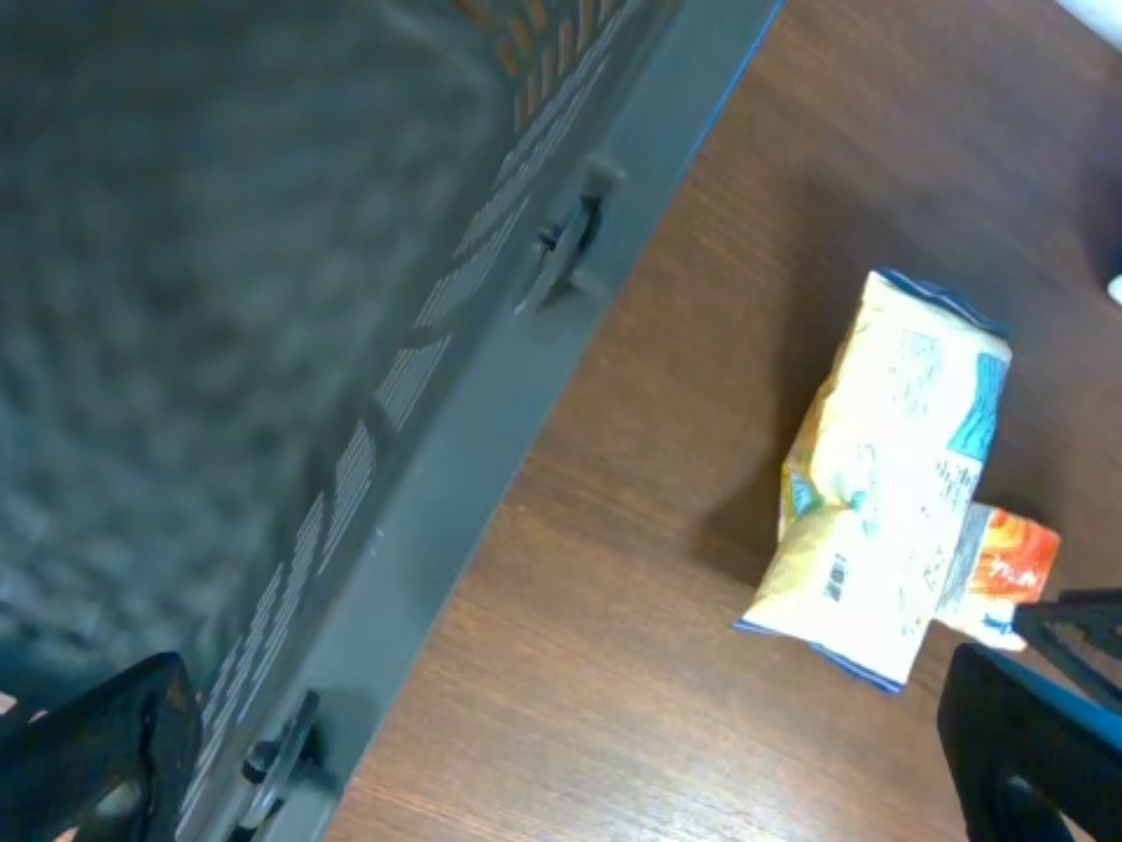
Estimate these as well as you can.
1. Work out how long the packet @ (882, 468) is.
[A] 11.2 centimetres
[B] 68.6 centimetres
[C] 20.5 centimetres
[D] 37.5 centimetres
C
